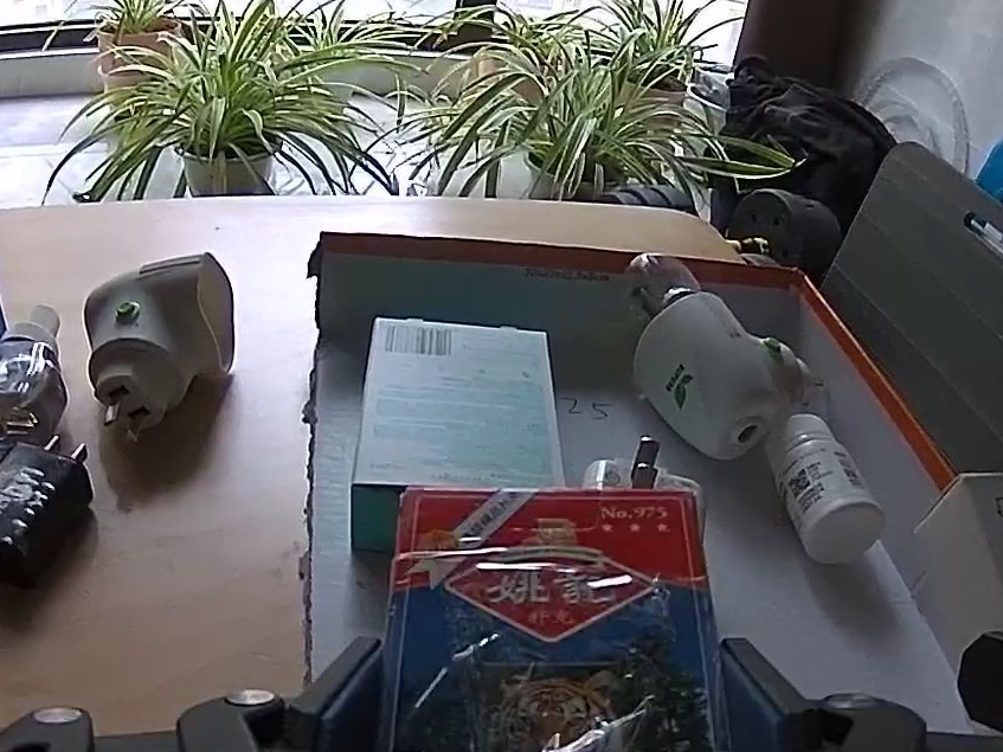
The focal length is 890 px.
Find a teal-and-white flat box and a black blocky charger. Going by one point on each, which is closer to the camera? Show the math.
Teal-and-white flat box: pixel (457, 411), depth ≈ 29.9 cm
Black blocky charger: pixel (20, 518), depth ≈ 24.1 cm
Comparison: 24.1 < 29.9
Answer: black blocky charger
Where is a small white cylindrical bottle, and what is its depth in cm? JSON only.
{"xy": [829, 495], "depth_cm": 30.4}
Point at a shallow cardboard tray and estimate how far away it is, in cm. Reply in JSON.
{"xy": [883, 386], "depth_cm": 33.9}
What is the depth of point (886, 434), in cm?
33.5
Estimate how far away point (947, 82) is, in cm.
134.7
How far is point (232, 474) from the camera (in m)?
0.303
